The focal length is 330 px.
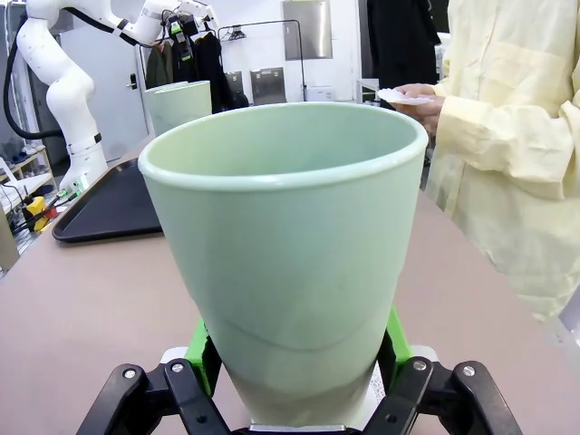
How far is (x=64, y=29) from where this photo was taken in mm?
3136

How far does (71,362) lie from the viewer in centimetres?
21.7

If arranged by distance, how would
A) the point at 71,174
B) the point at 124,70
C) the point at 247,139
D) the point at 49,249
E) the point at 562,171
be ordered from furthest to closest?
the point at 124,70 → the point at 71,174 → the point at 49,249 → the point at 562,171 → the point at 247,139

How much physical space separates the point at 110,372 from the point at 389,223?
242 mm

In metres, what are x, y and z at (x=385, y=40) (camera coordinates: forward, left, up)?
(1.893, -0.623, 1.258)

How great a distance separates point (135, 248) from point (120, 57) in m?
4.31

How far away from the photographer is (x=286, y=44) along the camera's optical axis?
12.059 feet

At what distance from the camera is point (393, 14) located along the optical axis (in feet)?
5.80

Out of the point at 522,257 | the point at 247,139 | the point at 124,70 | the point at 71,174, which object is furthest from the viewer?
the point at 124,70

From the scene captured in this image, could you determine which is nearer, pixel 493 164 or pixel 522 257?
pixel 493 164

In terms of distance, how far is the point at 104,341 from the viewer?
23.9cm

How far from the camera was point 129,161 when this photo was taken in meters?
0.65

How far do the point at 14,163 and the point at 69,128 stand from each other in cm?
273.4

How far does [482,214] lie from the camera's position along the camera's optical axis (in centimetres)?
49.7

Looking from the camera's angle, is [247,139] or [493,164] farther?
[493,164]

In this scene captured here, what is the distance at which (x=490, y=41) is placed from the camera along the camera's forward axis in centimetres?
40.1

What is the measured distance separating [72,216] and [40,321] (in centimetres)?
24.9

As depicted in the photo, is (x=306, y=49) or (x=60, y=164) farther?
(x=60, y=164)

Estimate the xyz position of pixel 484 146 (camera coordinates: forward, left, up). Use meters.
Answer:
(0.386, -0.262, 0.112)

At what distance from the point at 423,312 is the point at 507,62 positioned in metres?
0.41

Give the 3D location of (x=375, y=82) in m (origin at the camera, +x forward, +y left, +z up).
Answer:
(3.121, -0.866, 1.521)

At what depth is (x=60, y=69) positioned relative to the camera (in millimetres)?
689

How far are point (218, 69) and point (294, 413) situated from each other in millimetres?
4077
